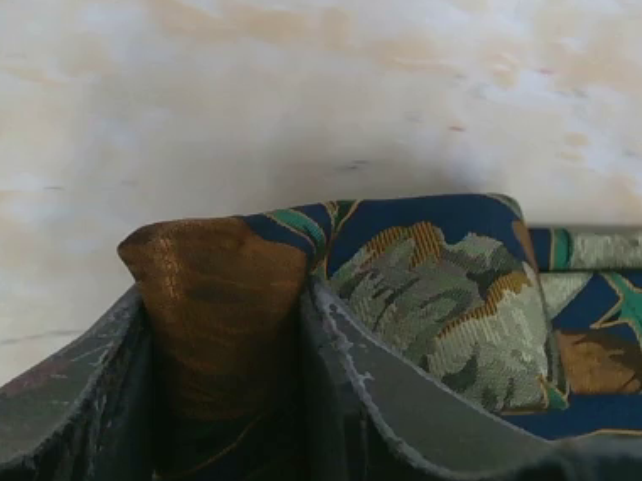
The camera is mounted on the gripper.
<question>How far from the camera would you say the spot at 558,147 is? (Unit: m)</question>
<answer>0.20 meters.</answer>
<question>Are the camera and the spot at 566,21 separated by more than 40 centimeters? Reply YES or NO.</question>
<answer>NO.</answer>
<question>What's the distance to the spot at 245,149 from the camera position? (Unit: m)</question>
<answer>Roughly 0.18 meters from the viewpoint.</answer>
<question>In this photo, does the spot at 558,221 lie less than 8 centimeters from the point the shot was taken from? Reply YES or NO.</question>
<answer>NO.</answer>
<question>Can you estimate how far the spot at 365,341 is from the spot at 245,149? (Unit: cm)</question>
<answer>Looks like 9 centimeters.</answer>
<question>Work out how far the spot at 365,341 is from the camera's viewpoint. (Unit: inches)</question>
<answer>Around 4 inches.</answer>
